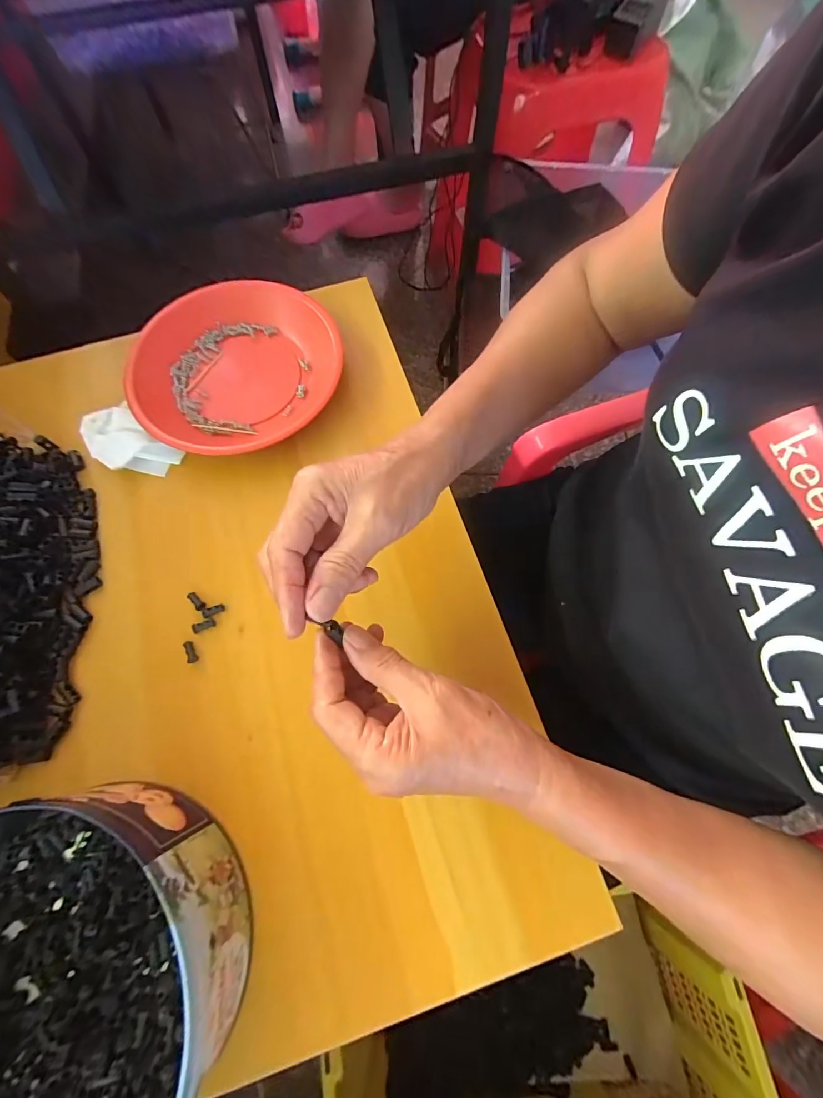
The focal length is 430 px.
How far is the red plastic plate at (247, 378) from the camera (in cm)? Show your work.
Edge pixels: (126, 367), (343, 367)
Real span ≈ 20.6 cm
Span in the image = 343 − 126 = 217 px
Depth = focal length × real span / span in the image = 430 × 20.6 / 217 = 40.8 cm
